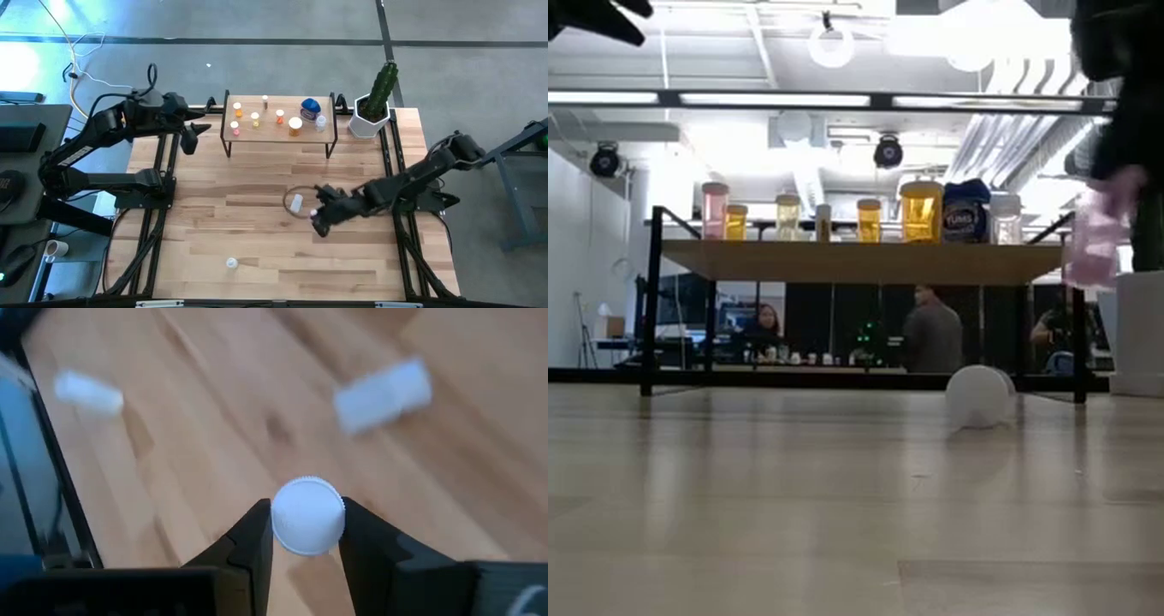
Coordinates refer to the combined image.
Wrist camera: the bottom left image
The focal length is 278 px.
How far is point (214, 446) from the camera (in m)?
0.270
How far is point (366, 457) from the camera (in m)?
0.214
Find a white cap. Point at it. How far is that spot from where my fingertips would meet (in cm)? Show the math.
Where the fingertips would meet: pixel (306, 510), depth ~ 10.9 cm
White cap: pixel (308, 515), depth ~ 9.4 cm
Ahead = object depth - fingertip depth = 9.4 - 10.9 = -1.5 cm
Right of the fingertips ~ -0.1 cm
Down from the fingertips ~ -0.1 cm
Total distance = sqrt(ahead**2 + right**2 + down**2) = sqrt((-1.5)**2 + (-0.1)**2 + (-0.1)**2) = 1.5 cm
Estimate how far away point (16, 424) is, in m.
0.416
